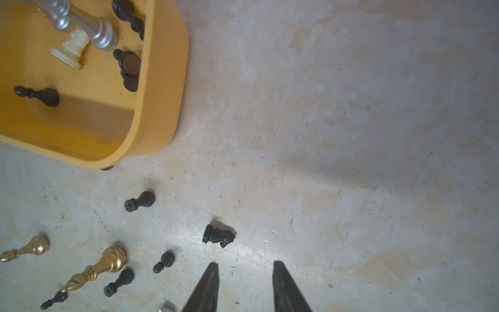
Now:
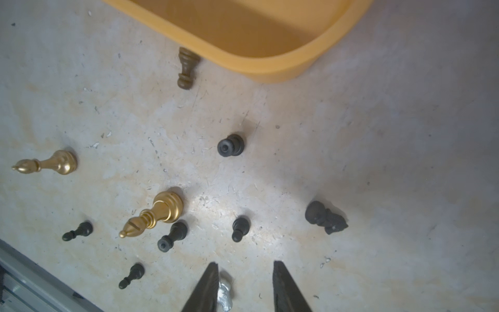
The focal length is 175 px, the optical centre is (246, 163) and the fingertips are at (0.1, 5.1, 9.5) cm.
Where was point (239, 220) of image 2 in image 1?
[165, 255]
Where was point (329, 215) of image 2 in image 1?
[216, 233]
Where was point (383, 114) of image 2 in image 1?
[230, 152]
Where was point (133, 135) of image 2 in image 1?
[83, 210]
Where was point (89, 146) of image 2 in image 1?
[55, 227]
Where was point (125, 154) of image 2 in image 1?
[80, 226]
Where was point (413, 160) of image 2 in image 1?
[260, 176]
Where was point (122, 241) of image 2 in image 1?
[90, 298]
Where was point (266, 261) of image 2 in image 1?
[193, 283]
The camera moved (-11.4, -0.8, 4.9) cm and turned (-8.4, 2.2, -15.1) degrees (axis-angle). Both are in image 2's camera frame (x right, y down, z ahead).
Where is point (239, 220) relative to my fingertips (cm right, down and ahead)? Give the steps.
In image 1: (165, 255)
Lens distortion: small
With the camera's turn undone = (165, 255) rotated by (8.4, -2.2, 15.1) degrees = (144, 203)
Parallax in x = 144 - 239 = -95 px
Pixels from centre = 144 - 246 = -102 px
Depth = (focal length × move right - pixels from centre × move ahead) / parallax = (175 × (-11.4) - (-102) × 4.9) / (-95) = (-1995 - (-499.8)) / (-95) = -1495.2 / (-95) = 15.7 cm
Right of the camera ≈ -0.6 cm
Down from the camera ≈ 4.8 cm
Offset = (right, down, depth) - fingertips = (-0.6, 4.8, 15.7) - (0.1, 5.1, 9.5) = (-0.7, -0.3, 6.2) cm
Would the fingertips close on that exact spot? no
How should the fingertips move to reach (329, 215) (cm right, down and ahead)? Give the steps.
In image 1: (216, 233)
Lens distortion: small
With the camera's turn undone = (216, 233) rotated by (8.4, -2.2, 15.1) degrees = (197, 195)
Parallax in x = 197 - 329 = -132 px
Pixels from centre = 197 - 246 = -49 px
Depth = (focal length × move right - pixels from centre × move ahead) / parallax = (175 × (-11.4) - (-49) × 4.9) / (-132) = (-1995 - (-240.1)) / (-132) = -1754.9 / (-132) = 13.3 cm
Right of the camera ≈ 6.3 cm
Down from the camera ≈ 3.7 cm
Offset = (right, down, depth) - fingertips = (6.3, 3.7, 13.3) - (0.1, 5.1, 9.5) = (6.2, -1.4, 3.8) cm
Would the fingertips close on that exact spot? no
